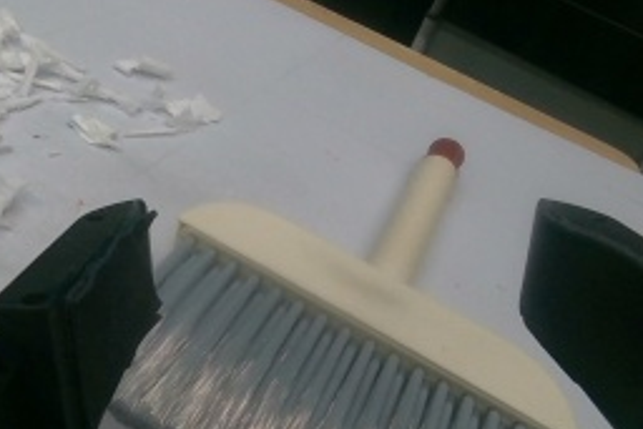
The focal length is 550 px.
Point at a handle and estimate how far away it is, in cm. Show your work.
Pixel: (430, 184)
Edges: (402, 198), (441, 217)
Size in the image = √((441 − 402)² + (217 − 198)²) = 43 px
Physical size ≈ 2.2 cm
Depth = focal length × physical size ÷ size in the image = 550 × 2.2 ÷ 43 = 28.1 cm
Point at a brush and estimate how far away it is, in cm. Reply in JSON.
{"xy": [352, 407], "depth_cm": 19.0}
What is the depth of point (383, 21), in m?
1.729
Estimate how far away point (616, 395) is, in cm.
7.6
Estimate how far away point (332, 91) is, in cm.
38.0
